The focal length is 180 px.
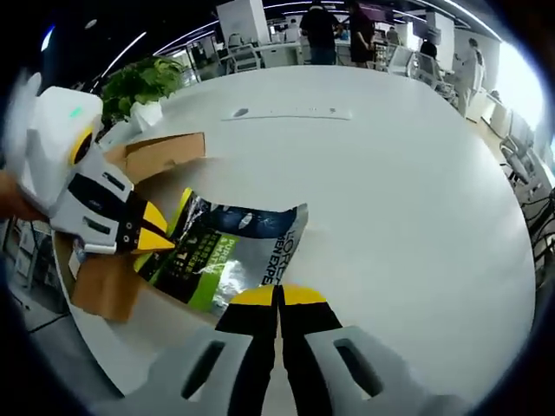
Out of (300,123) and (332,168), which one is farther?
(300,123)

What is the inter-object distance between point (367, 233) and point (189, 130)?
17.61 inches

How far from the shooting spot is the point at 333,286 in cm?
14.6

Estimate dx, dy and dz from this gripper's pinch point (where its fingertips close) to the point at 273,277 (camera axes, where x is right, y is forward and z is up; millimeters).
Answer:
(-15, 14, -4)

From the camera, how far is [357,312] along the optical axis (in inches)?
4.99

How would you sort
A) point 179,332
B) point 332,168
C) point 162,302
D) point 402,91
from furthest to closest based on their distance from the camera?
point 402,91, point 332,168, point 162,302, point 179,332

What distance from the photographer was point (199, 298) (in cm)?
13.4

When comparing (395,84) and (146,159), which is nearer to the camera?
(146,159)

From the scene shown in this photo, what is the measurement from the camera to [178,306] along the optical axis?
0.15 metres

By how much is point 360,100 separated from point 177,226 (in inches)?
17.92

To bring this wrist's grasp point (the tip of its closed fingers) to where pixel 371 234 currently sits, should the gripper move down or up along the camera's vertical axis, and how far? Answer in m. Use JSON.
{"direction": "up", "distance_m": 0.025}

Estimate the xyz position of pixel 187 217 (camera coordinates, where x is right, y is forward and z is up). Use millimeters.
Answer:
(-99, 184, -14)

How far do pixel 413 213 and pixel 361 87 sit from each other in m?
0.46

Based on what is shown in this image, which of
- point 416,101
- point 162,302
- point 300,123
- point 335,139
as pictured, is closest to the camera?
point 162,302

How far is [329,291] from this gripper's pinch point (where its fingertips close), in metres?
0.04

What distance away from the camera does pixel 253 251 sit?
0.16m

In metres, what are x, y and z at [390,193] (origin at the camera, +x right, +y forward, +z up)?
(0.138, 0.193, 0.014)

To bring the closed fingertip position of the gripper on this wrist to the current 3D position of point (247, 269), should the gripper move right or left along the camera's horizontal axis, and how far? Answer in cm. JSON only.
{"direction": "left", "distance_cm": 3.7}

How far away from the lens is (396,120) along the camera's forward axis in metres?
0.29

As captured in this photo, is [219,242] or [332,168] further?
[332,168]

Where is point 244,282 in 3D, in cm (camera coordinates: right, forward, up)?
(-2.8, 14.2, -6.5)

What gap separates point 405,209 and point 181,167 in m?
0.36

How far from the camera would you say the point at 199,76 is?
404.6 centimetres

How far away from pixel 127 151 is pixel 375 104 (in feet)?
2.07

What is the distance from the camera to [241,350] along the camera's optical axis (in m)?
0.05

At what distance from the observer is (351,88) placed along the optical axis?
42.1cm

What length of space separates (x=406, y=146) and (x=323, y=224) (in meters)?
0.21
